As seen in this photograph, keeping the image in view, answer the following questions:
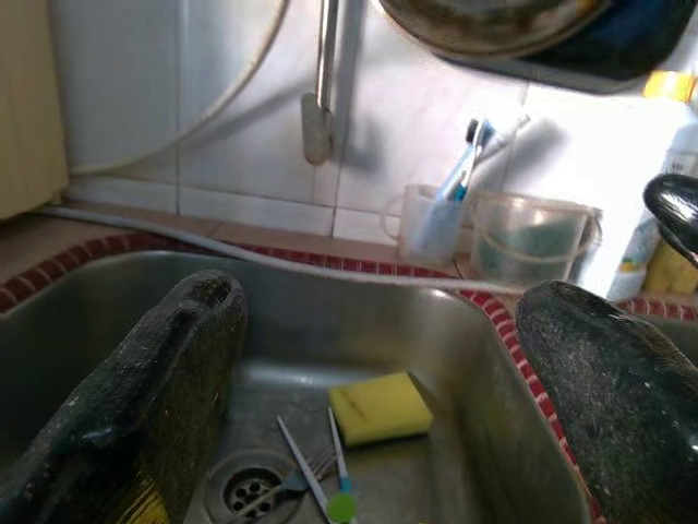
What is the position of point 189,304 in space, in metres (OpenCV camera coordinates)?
(-0.030, 0.008, 0.080)

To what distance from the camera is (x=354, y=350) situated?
50.1 cm

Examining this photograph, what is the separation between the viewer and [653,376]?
0.210 feet

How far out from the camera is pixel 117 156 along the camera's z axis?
513 mm

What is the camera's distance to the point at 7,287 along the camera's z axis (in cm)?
33.8

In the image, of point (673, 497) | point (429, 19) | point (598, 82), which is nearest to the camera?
point (673, 497)

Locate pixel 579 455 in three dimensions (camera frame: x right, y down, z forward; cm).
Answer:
(4.1, 3.6, 7.8)

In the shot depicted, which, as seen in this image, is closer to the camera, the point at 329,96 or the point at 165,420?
the point at 165,420

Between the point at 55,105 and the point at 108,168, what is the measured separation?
3.16 inches

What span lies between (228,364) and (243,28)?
0.467 metres

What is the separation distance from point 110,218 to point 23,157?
92 mm

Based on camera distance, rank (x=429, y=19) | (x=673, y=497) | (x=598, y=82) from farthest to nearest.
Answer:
(x=598, y=82) → (x=429, y=19) → (x=673, y=497)

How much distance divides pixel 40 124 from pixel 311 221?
0.297 metres

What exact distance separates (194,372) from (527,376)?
12.38 inches

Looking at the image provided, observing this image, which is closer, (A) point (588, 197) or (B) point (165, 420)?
(B) point (165, 420)

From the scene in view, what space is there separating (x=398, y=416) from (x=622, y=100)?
413 mm

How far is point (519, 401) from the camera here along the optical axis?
13.01 inches

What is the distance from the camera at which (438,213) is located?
467mm

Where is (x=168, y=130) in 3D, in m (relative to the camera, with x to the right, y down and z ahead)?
(-0.212, -0.147, 0.503)

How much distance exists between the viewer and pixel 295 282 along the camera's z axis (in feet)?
1.536

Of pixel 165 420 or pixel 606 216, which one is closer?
pixel 165 420

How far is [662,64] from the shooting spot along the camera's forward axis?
43.8cm

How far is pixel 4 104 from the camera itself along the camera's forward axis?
0.390 metres
